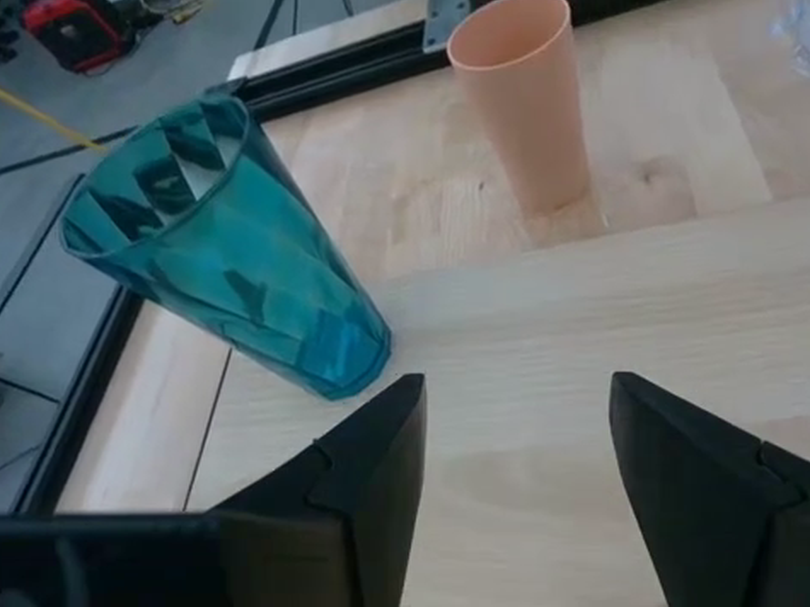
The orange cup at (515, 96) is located 10.3 in from the end effector's fingertips.
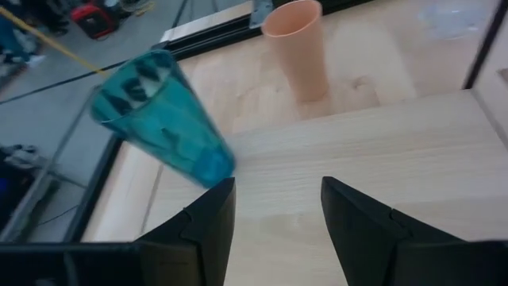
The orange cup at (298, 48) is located 10.4 in from the end effector's fingertips.
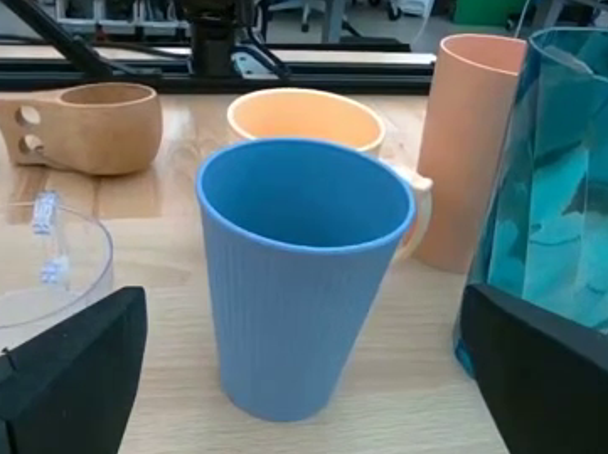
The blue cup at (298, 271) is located 2.8 in from the end effector's fingertips.
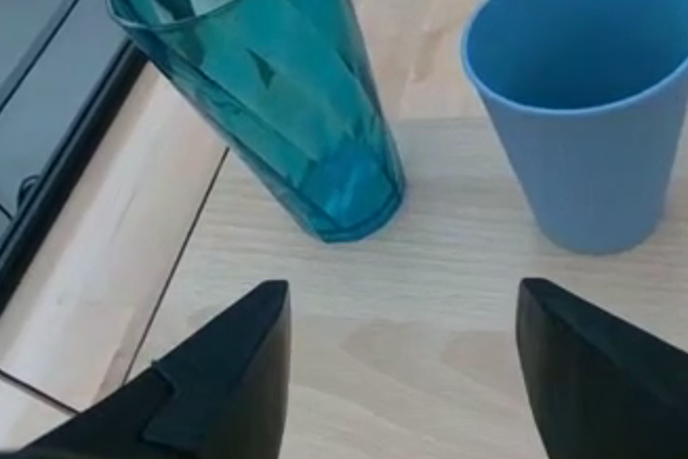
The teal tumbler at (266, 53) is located 6.2 in from the end effector's fingertips.
